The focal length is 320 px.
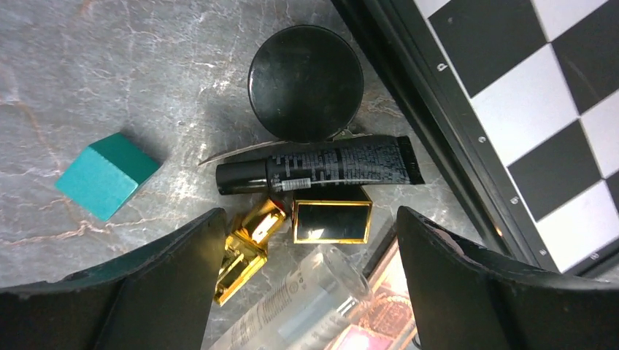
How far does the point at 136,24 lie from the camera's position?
0.136 meters

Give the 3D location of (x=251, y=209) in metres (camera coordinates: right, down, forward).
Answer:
(-0.034, 0.018, 0.169)

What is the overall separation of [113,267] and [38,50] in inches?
4.57

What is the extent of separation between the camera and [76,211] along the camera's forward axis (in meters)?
0.159

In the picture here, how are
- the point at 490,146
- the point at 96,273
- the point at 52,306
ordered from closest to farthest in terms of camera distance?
the point at 52,306 < the point at 96,273 < the point at 490,146

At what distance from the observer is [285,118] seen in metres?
0.124

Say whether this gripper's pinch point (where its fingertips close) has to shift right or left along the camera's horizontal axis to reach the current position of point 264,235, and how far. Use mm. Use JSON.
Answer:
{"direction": "left", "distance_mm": 23}

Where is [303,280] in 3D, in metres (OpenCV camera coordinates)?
(-0.005, 0.051, 0.155)

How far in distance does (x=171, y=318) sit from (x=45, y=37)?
13.2 cm

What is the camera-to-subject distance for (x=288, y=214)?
0.170 metres

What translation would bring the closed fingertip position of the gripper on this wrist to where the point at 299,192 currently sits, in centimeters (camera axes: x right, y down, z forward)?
(-0.5, -1.1, 0.0)

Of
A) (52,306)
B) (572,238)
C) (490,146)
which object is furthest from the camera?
(572,238)

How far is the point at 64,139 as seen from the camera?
0.148 meters

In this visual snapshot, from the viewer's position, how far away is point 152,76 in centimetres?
14.3

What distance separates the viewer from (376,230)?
7.16 inches

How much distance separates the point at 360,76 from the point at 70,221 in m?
0.161

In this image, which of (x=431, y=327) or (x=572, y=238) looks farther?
(x=572, y=238)

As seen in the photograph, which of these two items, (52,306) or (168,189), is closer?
(52,306)

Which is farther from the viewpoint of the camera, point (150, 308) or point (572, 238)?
point (572, 238)

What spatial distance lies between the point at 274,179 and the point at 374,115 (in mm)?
60

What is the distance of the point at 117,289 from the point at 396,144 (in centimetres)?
13.1

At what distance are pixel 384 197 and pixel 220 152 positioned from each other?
3.58 inches

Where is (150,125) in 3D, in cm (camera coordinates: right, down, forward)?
(-7.8, -2.4, 15.0)

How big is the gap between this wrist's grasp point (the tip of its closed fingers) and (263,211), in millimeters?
23

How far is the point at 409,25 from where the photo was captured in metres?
0.112

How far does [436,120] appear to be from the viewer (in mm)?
126

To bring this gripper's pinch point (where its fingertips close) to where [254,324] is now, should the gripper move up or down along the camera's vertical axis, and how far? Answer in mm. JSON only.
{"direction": "down", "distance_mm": 57}
